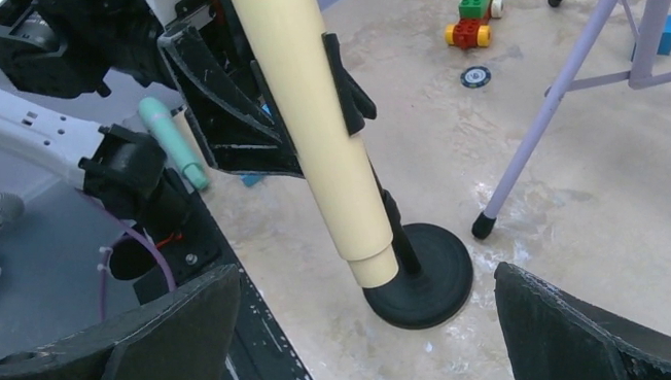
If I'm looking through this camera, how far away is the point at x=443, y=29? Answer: about 0.679 m
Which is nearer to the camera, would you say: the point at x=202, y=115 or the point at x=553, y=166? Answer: the point at x=202, y=115
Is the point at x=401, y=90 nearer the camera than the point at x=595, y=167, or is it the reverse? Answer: the point at x=595, y=167
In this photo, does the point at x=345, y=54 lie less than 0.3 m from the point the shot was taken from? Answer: no
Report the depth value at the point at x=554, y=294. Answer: about 0.108 m
